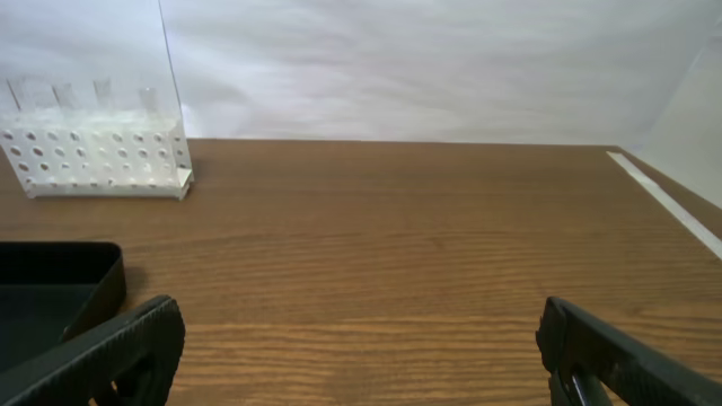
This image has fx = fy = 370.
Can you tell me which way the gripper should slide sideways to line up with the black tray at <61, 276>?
Left
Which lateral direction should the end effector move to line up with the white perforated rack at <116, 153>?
Left
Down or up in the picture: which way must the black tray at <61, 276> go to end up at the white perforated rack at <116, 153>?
Up
